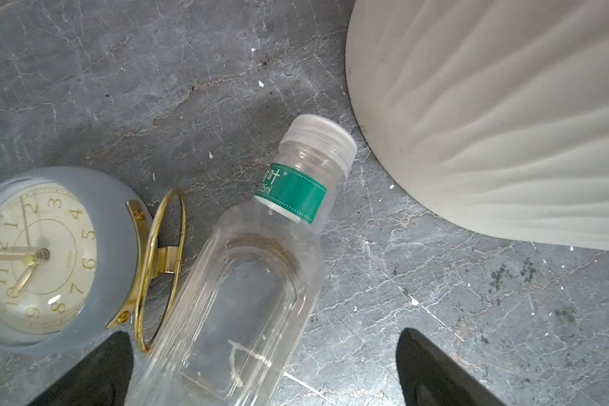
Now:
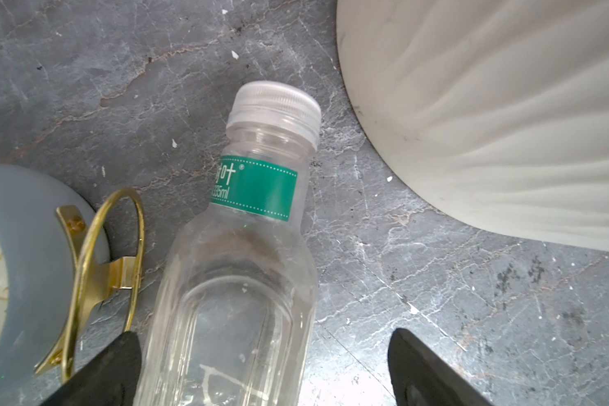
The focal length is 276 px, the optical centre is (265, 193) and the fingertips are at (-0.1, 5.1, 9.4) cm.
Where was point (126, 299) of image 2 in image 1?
[168, 281]
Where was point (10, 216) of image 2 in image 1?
[98, 205]
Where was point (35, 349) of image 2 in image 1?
[106, 311]
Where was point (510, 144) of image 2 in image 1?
[485, 150]
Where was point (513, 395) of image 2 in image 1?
[508, 385]
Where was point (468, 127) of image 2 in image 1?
[451, 138]
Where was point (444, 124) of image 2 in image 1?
[431, 137]
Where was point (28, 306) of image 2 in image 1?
[107, 273]
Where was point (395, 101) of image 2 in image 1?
[391, 119]
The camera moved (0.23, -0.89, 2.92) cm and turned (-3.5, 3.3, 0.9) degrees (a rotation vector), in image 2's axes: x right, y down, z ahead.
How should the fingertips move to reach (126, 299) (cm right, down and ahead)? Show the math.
In image 1: (168, 281)
Lens distortion: small
With the camera's turn undone = (168, 281) rotated by (3.5, -3.3, -0.9) degrees = (153, 266)
Shift in y = 266 - 299 = -33 px
Pixels from centre = 266 - 193 = 73 px
Depth = (focal length * move down - pixels from centre * move ahead) / shift = (276 * (-0.89) - 73 * 2.92) / (-33) = (-245.64 - 213.16) / (-33) = -458.8 / (-33) = 13.9 cm
Right of the camera ~ -7.0 cm
Down from the camera ~ 5.0 cm
Offset = (right, down, depth) - fingertips = (-7.0, 5.0, 13.9) - (-0.1, 5.1, 9.4) = (-6.9, -0.1, 4.5) cm
Is that point where the fingertips would close? no
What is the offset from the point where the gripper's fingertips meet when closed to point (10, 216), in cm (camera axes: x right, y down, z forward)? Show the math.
In image 1: (98, 205)
Lens distortion: small
With the camera's turn undone = (98, 205) rotated by (3.5, -3.3, -0.9) degrees = (76, 191)
Shift in x = 76 - 10 = 66 px
Pixels from centre = 76 - 265 = -189 px
Depth = (focal length * move right - pixels from centre * move ahead) / shift = (276 * 0.23 - (-189) * 2.92) / 66 = (63.48 - (-551.88)) / 66 = 615.36 / 66 = 9.3 cm
Right of the camera = (x - centre x) * depth / focal length = (10 - 265) * 9.3 / 276 = -8.6 cm
Down from the camera = (y - centre y) * depth / focal length = (216 - 193) * 9.3 / 276 = 0.8 cm
Offset = (right, down, depth) - fingertips = (-8.6, 0.8, 9.3) - (-0.1, 5.1, 9.4) = (-8.5, -4.3, -0.1) cm
Is that point where the fingertips would close? no
